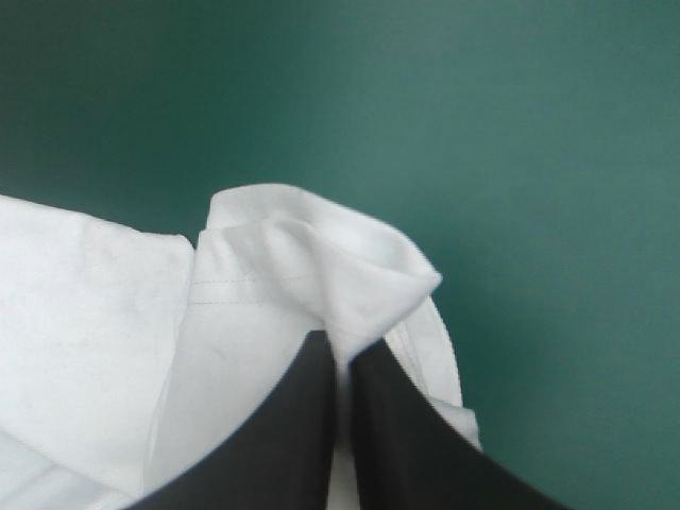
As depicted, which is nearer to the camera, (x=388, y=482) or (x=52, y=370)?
(x=388, y=482)

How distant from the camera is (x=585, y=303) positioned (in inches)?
7.51

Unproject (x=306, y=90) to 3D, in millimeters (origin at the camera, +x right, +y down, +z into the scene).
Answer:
(-13, -56, 212)

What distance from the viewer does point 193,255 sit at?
21.1cm

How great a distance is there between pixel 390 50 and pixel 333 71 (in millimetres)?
24

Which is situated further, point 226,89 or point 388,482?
point 226,89

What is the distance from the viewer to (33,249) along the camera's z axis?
216mm

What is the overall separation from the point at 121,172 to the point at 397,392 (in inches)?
6.98

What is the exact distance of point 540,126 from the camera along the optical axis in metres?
0.197

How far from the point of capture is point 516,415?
0.193 metres

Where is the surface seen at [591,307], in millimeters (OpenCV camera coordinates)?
(91, 28, 190)

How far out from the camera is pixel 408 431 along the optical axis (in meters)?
0.078

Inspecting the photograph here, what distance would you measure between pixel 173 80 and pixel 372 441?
0.614ft

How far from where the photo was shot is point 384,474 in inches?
2.70

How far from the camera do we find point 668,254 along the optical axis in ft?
0.613

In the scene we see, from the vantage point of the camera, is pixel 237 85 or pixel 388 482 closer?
pixel 388 482

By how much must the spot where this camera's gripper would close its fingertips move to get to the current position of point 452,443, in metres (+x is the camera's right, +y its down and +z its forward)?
(0.015, -0.002, -0.047)

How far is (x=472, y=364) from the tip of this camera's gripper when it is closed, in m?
0.090

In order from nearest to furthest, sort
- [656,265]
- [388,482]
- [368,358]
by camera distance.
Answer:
[388,482]
[368,358]
[656,265]

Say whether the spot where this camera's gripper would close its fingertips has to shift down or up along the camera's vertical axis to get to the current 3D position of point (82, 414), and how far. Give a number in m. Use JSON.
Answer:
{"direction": "down", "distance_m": 0.038}

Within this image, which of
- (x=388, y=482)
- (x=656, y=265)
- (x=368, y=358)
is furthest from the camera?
(x=656, y=265)

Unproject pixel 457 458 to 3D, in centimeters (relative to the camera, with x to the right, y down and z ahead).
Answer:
(1.6, 3.1, 7.1)

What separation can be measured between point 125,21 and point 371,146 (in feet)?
0.391

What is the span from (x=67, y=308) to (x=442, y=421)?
17.8 cm

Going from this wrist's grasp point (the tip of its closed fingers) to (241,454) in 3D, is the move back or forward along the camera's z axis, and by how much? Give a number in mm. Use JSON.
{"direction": "back", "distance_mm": 51}

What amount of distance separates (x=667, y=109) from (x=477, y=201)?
0.240 ft

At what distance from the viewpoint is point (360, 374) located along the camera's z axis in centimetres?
9.8
